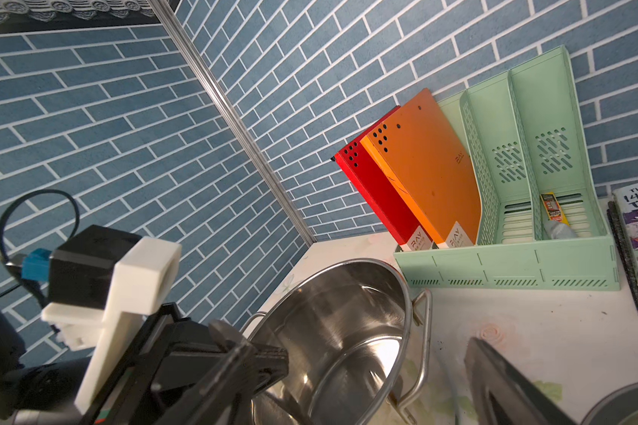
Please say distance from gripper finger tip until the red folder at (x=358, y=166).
0.379 m

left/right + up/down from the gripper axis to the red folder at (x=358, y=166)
right 0.006 m, down 0.054 m

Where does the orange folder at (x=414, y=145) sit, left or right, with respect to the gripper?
right

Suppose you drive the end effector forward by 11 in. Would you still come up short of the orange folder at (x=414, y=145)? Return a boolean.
true

